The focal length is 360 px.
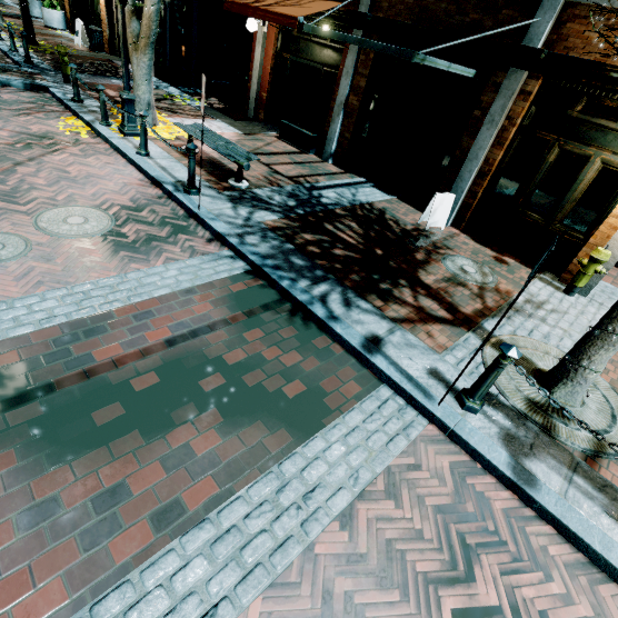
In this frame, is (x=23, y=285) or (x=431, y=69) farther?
(x=431, y=69)

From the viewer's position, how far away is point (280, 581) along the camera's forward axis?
2.41m

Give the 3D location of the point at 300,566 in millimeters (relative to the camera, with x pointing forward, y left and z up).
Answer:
(2506, 63, -1798)

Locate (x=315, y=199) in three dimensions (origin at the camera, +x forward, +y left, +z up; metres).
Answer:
(7.71, -0.12, 2.38)

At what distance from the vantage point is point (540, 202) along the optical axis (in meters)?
7.29

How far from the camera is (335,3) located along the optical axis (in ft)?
28.0

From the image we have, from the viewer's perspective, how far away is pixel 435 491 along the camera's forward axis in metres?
3.19

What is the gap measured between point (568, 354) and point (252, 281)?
4005mm

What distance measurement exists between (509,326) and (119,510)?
5.38 metres

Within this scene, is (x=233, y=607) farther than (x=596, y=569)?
No

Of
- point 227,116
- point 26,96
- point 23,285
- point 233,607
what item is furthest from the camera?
point 227,116

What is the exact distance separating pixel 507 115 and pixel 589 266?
3258mm

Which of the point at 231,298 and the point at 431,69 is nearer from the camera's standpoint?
the point at 231,298

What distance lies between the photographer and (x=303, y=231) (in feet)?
21.0

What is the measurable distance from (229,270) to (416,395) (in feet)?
9.87

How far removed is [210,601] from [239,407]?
1461 mm

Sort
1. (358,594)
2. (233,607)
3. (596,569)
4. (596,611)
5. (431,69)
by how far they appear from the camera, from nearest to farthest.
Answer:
(233,607) < (358,594) < (596,611) < (596,569) < (431,69)

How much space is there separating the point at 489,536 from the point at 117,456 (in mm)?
3096

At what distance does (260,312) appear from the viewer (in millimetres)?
4543

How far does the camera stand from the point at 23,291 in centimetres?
388

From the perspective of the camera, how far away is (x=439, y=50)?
298 inches

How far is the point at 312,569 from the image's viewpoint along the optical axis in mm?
2509

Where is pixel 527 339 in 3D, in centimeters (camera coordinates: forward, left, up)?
(524, -315, -44)
